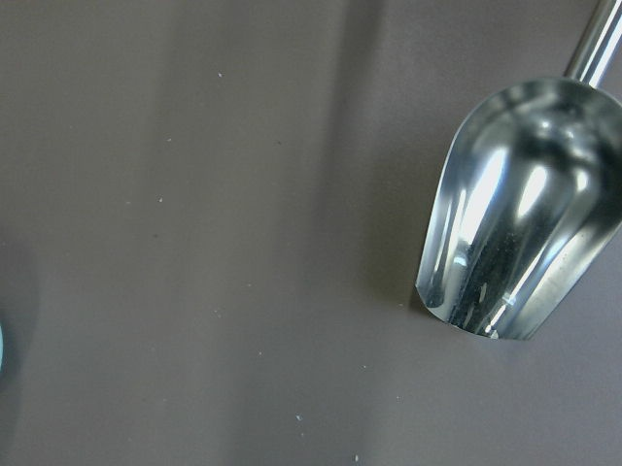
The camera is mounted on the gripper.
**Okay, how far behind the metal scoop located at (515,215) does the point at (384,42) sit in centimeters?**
About 4.1 cm.

